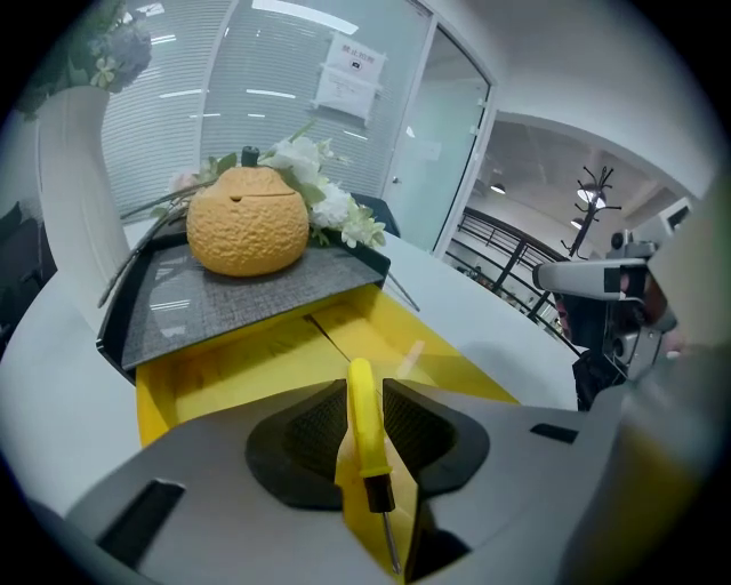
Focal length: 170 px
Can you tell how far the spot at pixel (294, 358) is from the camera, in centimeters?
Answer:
13.4 centimeters
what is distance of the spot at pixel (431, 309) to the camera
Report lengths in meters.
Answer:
0.249 meters
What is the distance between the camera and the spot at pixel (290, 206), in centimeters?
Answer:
10.7 centimeters
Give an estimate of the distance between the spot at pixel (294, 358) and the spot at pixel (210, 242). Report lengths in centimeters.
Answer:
10.5 centimeters
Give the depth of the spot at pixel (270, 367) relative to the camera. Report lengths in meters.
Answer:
0.122 meters
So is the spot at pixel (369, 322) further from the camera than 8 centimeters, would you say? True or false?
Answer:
true
